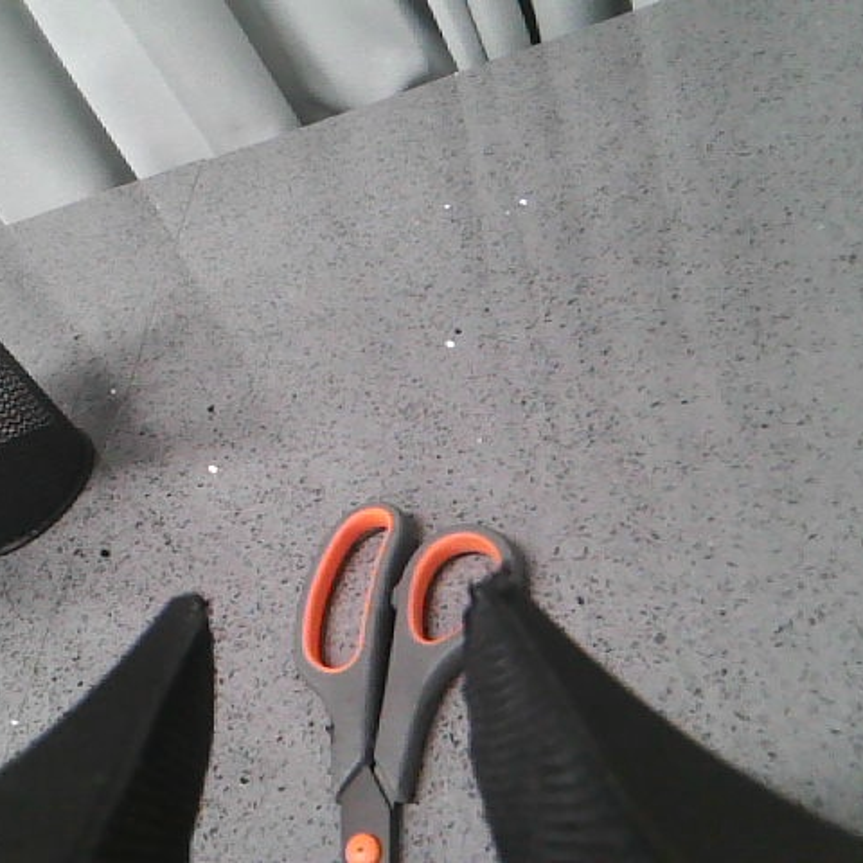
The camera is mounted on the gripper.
Query: I want to touch the scissors. How should I move, in my own frame (millimetres)?
Result: right by 14; down by 112; forward by 133
